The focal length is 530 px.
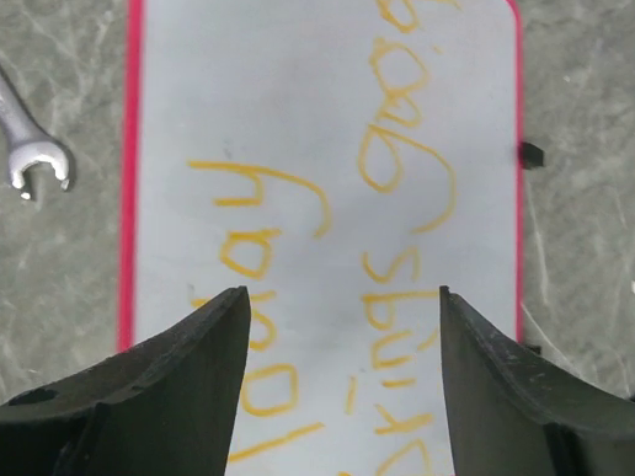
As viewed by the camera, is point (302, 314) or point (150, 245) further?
point (302, 314)

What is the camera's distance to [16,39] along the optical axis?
402 millimetres

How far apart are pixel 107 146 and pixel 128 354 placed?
0.340m

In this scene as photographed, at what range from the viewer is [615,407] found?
2.65 inches

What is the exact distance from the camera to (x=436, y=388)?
13.04 inches

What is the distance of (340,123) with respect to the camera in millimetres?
295

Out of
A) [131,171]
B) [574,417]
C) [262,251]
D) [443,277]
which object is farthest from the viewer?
[443,277]

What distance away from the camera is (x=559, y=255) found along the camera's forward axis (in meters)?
0.414

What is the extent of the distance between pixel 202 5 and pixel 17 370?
0.963ft

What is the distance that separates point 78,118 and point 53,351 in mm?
168

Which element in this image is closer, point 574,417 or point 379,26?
point 574,417

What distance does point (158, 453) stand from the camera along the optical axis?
0.083 metres

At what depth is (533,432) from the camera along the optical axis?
62 millimetres

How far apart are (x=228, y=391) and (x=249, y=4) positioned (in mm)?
207

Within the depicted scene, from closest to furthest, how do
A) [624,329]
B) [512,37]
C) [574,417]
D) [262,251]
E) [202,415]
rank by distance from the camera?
[574,417]
[202,415]
[262,251]
[512,37]
[624,329]

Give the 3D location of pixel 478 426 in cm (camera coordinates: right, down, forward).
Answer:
(2.8, 3.3, 9.1)

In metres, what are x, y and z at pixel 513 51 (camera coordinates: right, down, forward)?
(0.148, -0.141, 0.386)

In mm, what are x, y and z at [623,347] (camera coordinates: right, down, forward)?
(251, 90, 413)

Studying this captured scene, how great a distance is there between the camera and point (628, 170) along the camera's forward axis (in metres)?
0.418

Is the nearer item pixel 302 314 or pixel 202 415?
pixel 202 415

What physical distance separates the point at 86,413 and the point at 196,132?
198 mm

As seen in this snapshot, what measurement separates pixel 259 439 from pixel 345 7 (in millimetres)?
235

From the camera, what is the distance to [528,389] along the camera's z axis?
76 mm
